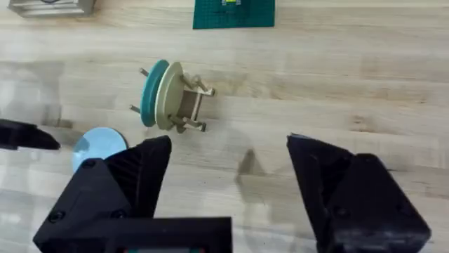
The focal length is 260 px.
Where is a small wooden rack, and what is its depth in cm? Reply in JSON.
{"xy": [187, 98], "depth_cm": 48.7}
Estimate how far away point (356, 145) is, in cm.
42.2
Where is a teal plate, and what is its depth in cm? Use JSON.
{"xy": [149, 93], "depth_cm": 38.2}
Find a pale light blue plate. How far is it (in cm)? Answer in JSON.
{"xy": [98, 146], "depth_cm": 50.1}
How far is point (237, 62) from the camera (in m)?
0.487
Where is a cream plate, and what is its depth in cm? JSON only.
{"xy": [168, 95], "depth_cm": 39.4}
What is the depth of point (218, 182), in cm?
45.1
